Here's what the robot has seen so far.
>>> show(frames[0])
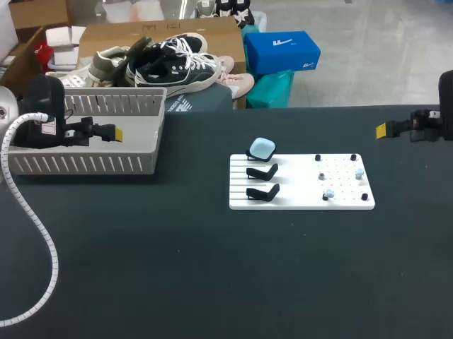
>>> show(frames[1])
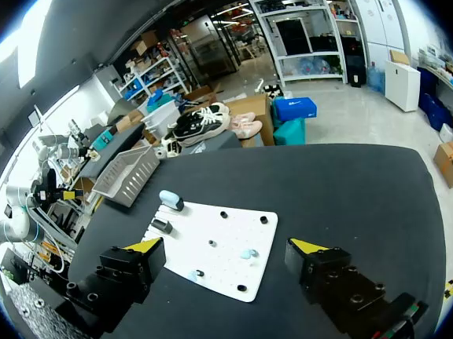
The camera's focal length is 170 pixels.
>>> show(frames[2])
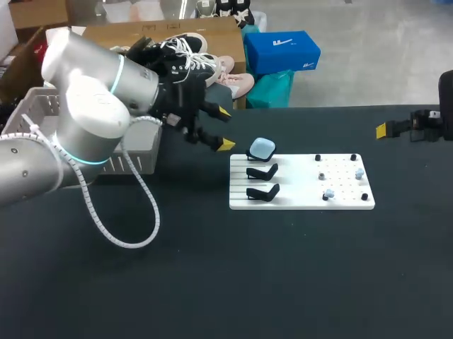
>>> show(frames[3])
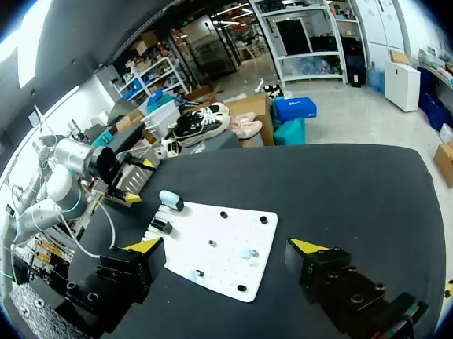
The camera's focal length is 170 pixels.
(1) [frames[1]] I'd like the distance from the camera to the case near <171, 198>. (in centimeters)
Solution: 34.1 centimetres, roughly.
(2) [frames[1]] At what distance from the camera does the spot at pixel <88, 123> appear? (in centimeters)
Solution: Around 327.2 centimetres.
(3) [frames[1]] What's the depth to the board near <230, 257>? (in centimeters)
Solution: Estimated at 24.6 centimetres.
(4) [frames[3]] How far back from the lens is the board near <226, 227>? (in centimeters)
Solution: It's roughly 29.1 centimetres from the lens.
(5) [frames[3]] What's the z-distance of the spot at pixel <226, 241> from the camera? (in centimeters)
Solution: 27.1 centimetres.
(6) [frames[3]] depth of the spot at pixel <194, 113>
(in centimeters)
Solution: The spot at pixel <194, 113> sits about 85.3 centimetres away.
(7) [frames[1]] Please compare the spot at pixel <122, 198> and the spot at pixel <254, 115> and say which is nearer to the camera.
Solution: Closer: the spot at pixel <122, 198>
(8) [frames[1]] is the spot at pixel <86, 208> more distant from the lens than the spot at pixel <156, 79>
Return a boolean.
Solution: False
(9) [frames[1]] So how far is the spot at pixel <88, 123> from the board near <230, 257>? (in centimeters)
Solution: roughly 507.5 centimetres
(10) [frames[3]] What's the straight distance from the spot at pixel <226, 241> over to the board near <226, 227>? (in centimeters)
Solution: Best guess: 2.8 centimetres.
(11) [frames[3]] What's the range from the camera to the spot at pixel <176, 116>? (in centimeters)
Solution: About 187.0 centimetres.
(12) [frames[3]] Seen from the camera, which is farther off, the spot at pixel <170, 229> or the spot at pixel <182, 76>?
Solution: Farther: the spot at pixel <182, 76>
